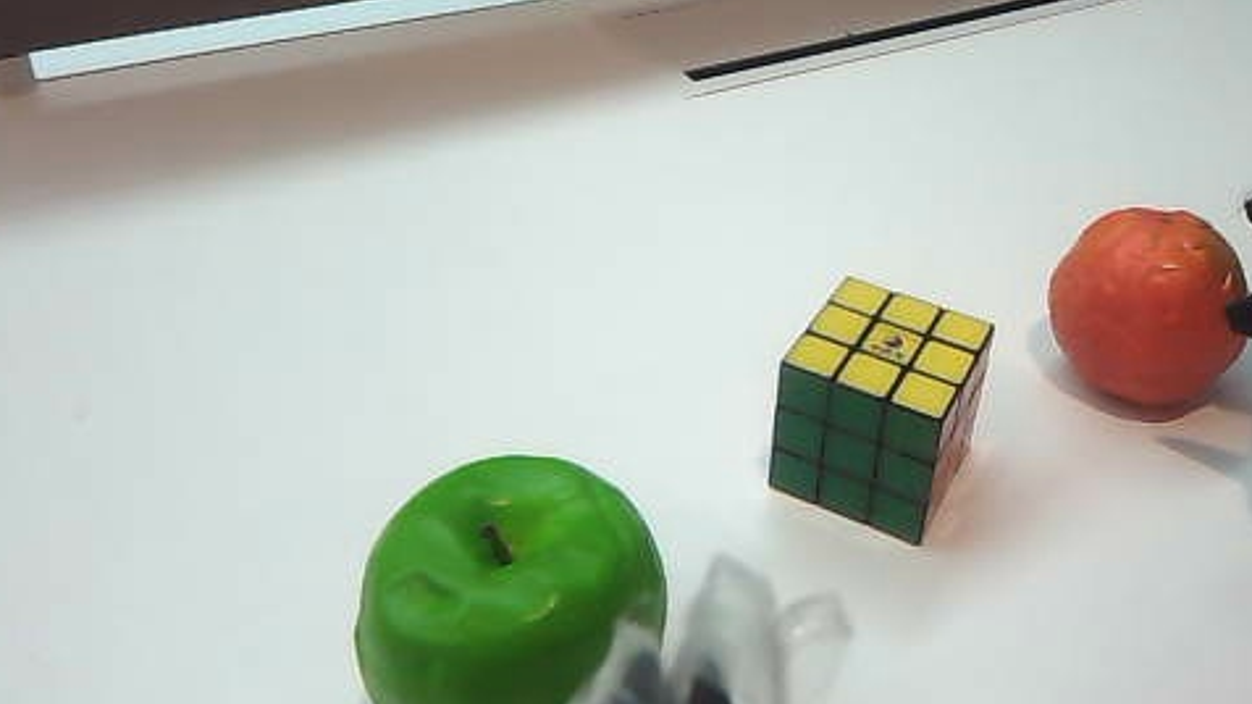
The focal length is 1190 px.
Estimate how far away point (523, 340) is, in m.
0.47
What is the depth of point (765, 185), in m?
0.59
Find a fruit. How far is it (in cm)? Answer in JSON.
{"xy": [1145, 285], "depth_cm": 44.7}
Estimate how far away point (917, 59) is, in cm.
71.8
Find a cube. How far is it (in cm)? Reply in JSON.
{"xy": [877, 395], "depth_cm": 37.7}
